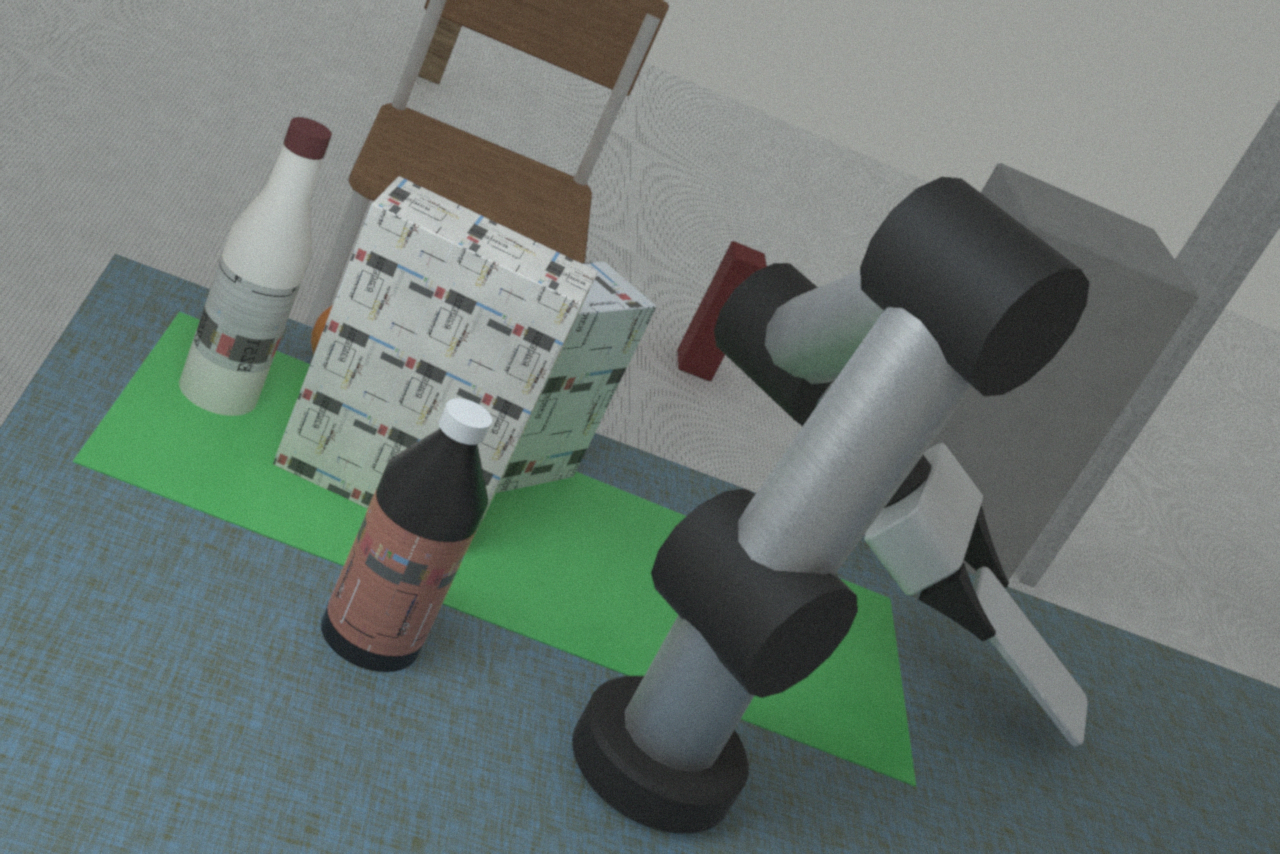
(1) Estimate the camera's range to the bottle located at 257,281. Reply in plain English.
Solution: The camera sees the bottle located at 257,281 at a depth of 118.3 cm.
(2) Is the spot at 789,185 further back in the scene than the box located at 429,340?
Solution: yes
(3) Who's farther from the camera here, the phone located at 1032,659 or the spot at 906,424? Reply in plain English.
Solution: Checking the phone located at 1032,659 against the spot at 906,424, the farther from the camera turns out to be the phone located at 1032,659.
